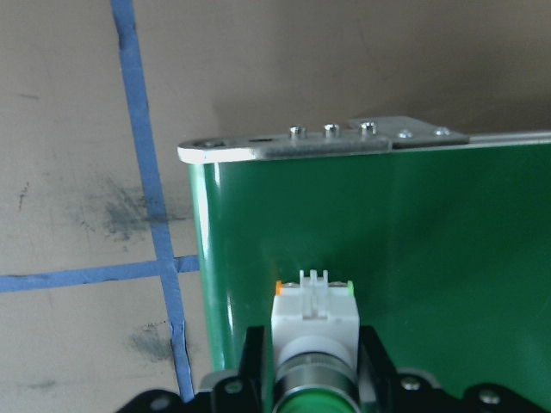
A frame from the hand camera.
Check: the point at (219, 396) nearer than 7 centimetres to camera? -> No
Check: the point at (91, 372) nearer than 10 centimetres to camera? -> No
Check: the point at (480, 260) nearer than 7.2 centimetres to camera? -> No
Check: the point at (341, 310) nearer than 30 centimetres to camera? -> Yes
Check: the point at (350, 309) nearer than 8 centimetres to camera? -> No
